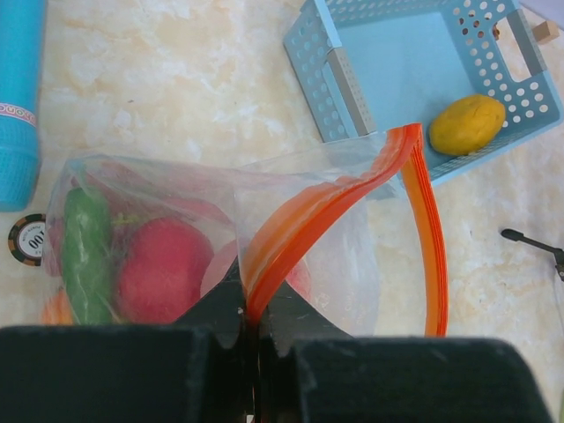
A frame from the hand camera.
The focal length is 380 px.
Can you measure pixel (x=520, y=156) to pixel (x=122, y=144), in cm?
=> 54.0 centimetres
Can you measure pixel (x=233, y=21) to pixel (x=152, y=208), in cm?
=> 22.9 centimetres
Can you measure pixel (x=4, y=152) to pixel (x=295, y=330), in cm?
=> 25.7 centimetres
How far away from the viewer does pixel (x=152, y=208) sit, in cm?
=> 27.3 centimetres
Pixel (x=4, y=152) is how far from the camera, in cm?
=> 24.1 centimetres
distance camera pixel (x=233, y=21)
(Unit: cm)
=> 38.8 centimetres
From where the camera stands, is pixel (x=478, y=90) or pixel (x=295, y=330) closer?
=> pixel (x=295, y=330)
